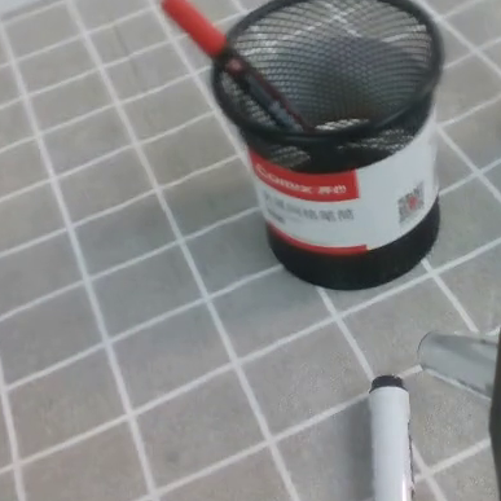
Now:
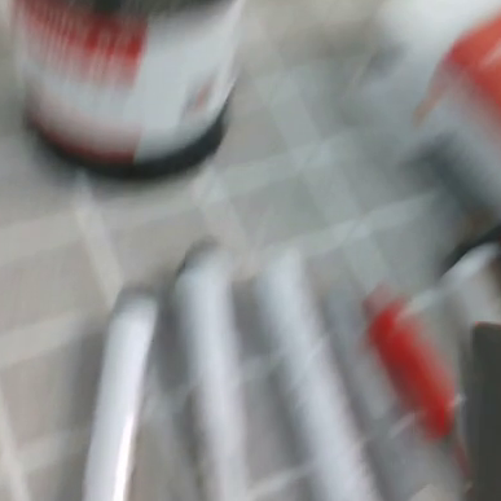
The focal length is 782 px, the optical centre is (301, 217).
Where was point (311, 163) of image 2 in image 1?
out of view
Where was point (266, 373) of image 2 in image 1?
out of view
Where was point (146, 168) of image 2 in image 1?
[375, 278]
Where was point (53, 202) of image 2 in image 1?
[303, 318]
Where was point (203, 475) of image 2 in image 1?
out of view
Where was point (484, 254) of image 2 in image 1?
out of view
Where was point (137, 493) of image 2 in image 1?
out of view
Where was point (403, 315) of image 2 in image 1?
out of view
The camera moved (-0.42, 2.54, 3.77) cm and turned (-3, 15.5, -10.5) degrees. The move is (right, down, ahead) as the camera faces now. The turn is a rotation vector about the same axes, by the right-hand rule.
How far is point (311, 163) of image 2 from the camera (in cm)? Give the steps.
Match in image 1: out of view, so can't triangulate
Depth by eye: about 35.2 cm
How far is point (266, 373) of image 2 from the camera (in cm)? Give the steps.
Match in image 1: out of view, so can't triangulate
Depth by eye: about 29.5 cm
